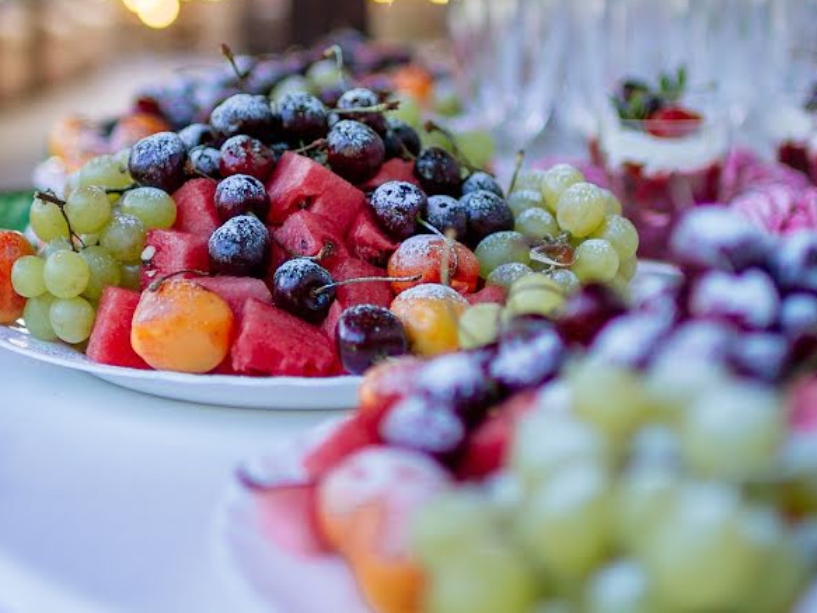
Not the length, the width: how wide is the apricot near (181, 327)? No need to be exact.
4 centimetres
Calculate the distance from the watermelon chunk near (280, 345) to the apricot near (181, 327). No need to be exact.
4 centimetres
